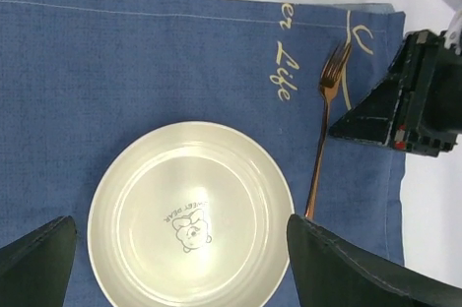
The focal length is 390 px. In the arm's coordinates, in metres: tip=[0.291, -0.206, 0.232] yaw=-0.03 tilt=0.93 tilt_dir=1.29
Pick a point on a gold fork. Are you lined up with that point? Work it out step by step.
Gold fork: pixel (335, 65)
Going straight down, the gripper lands at: (112, 203)
Error right in the image ≈ 0.237 m
Error up in the image ≈ 0.142 m
Image right, in the arm's axes = (cos(yaw), sin(yaw)) = (cos(-0.03), sin(-0.03)) = (1.000, -0.030)
Image up, in the arm's axes = (-sin(yaw), cos(yaw)) = (0.030, 1.000)
Move = error right × image right + error up × image up = 0.237 × (1.000, -0.030) + 0.142 × (0.030, 1.000) = (0.241, 0.135) m
Target = tip + move = (0.291, -0.206) + (0.241, 0.135) = (0.532, -0.071) m
Distance to move = √(0.241² + 0.135²) = 0.276 m
Lined up (within 0.02 m)? 0.276 ≥ 0.02, so no
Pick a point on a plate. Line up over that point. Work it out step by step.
Plate: pixel (190, 210)
Going straight down, the gripper lands at: (112, 203)
Error right in the image ≈ 0.075 m
Error up in the image ≈ -0.008 m
Image right, in the arm's axes = (cos(yaw), sin(yaw)) = (cos(-0.03), sin(-0.03)) = (1.000, -0.030)
Image up, in the arm's axes = (-sin(yaw), cos(yaw)) = (0.030, 1.000)
Move = error right × image right + error up × image up = 0.075 × (1.000, -0.030) + (-0.008) × (0.030, 1.000) = (0.075, -0.010) m
Target = tip + move = (0.291, -0.206) + (0.075, -0.010) = (0.366, -0.216) m
Distance to move = √(0.075² + (-0.010)²) = 0.076 m
Lined up to begin with (within 0.02 m)? 0.076 ≥ 0.02, so no
